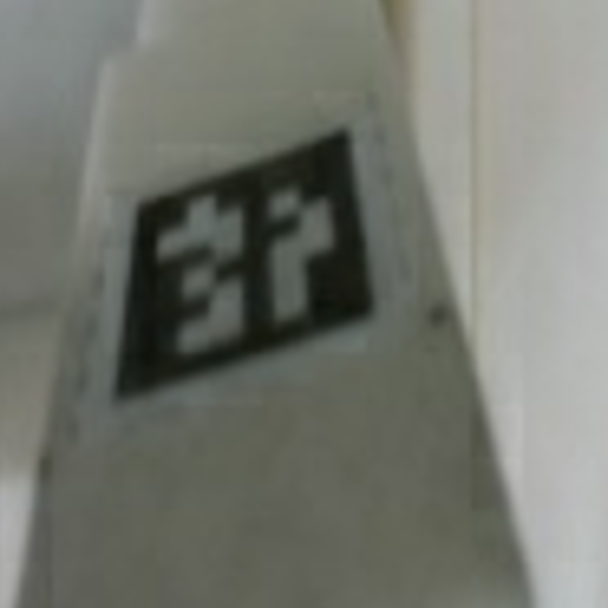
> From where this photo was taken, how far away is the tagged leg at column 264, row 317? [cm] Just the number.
8.1
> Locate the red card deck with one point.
not in frame
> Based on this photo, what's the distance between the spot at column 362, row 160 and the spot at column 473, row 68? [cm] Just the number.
3.6
